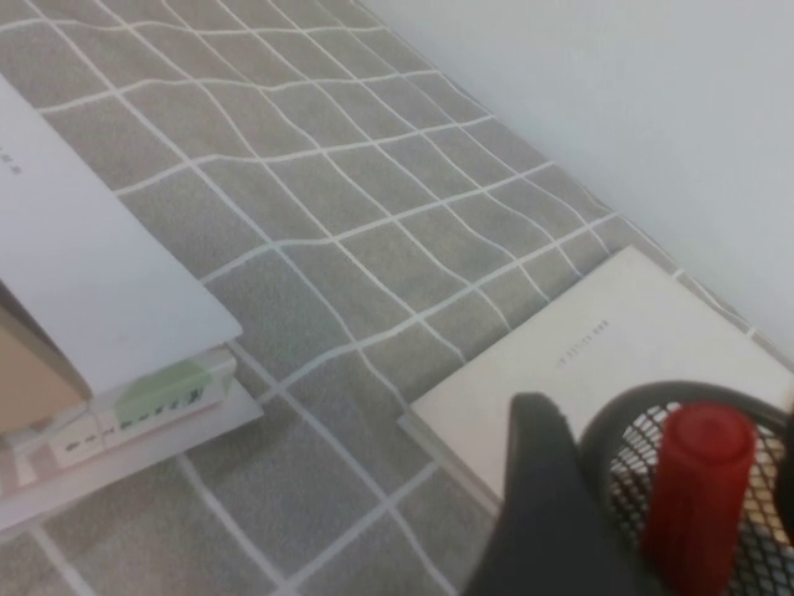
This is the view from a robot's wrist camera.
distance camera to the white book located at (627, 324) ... 33.4 cm
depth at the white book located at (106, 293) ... 19.4 cm
